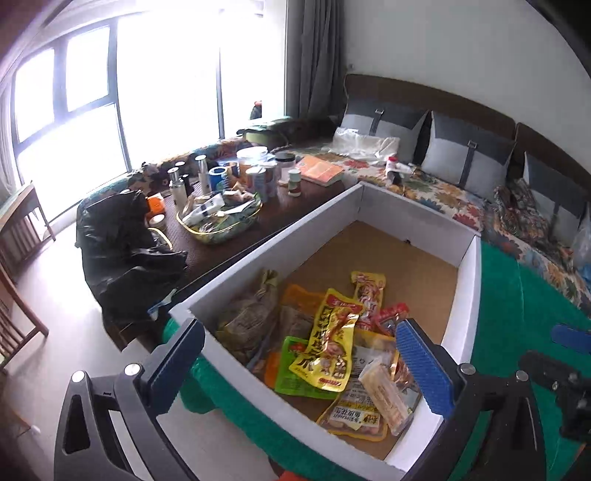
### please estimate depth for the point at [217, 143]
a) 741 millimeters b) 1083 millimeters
b

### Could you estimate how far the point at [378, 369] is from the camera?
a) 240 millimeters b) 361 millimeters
a

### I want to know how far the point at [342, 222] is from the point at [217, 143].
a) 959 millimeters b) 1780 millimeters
a

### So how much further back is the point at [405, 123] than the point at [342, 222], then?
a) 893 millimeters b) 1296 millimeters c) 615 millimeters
c

